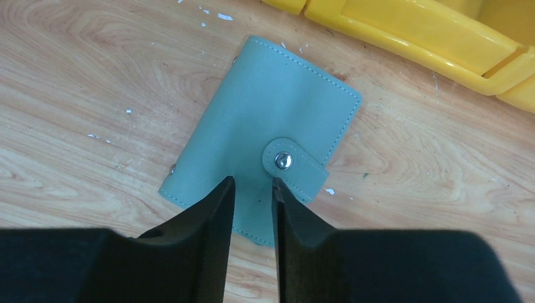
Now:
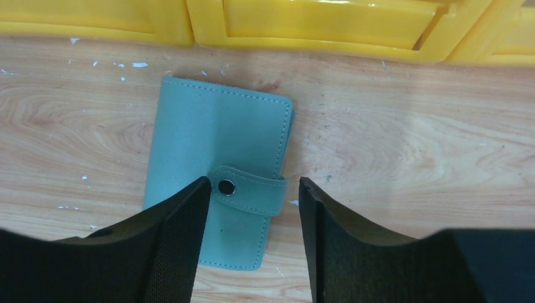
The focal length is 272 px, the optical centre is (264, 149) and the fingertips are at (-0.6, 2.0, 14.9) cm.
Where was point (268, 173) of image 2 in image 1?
[320, 158]
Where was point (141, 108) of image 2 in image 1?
[212, 59]
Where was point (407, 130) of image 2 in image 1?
[440, 150]
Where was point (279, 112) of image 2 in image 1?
[349, 104]
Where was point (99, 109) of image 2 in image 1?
[169, 47]
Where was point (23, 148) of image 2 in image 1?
[71, 62]
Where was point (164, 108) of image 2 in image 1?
[243, 66]
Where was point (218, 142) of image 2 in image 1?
[287, 115]
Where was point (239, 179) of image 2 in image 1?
[297, 156]
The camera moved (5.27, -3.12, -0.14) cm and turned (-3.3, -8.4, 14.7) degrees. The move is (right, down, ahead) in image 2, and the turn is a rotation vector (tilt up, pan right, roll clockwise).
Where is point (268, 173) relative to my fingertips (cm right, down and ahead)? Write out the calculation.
Match in image 1: (320, 158)
Lens distortion: small
Without the rotation = (320, 158) rotated by (3.3, 8.4, -14.7) degrees = (361, 122)
Parallax in x = 361 - 268 = 93 px
Pixels from centre = 361 - 264 = 97 px
Depth = (focal length * move right - pixels from centre * move ahead) / parallax = (272 * 5.27 - 97 * (-0.14)) / 93 = (1433.44 - (-13.58)) / 93 = 1447.02 / 93 = 15.6 cm
Right of the camera = (x - centre x) * depth / focal length = (268 - 264) * 15.6 / 272 = 0.2 cm
Down from the camera = (y - centre y) * depth / focal length = (173 - 149) * 15.6 / 272 = 1.4 cm
From the fingertips = (right, down, depth) - fingertips = (0.2, 1.4, 15.6) - (-0.6, 2.0, 14.9) = (0.8, -0.6, 0.7) cm
Between the fingers? maybe
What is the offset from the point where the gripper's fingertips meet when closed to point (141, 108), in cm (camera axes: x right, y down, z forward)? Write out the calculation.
Match in image 1: (212, 59)
Lens distortion: small
Without the rotation = (212, 59) rotated by (3.3, 8.4, -14.7) degrees = (229, 55)
Parallax in x = 229 - 141 = 88 px
Pixels from centre = 229 - 264 = -35 px
Depth = (focal length * move right - pixels from centre * move ahead) / parallax = (272 * 5.27 - (-35) * (-0.14)) / 88 = (1433.44 - 4.9) / 88 = 1428.54 / 88 = 16.2 cm
Right of the camera = (x - centre x) * depth / focal length = (141 - 264) * 16.2 / 272 = -7.3 cm
Down from the camera = (y - centre y) * depth / focal length = (108 - 149) * 16.2 / 272 = -2.4 cm
From the fingertips = (right, down, depth) - fingertips = (-7.3, -2.4, 16.2) - (-0.6, 2.0, 14.9) = (-6.7, -4.4, 1.3) cm
Between the fingers? no
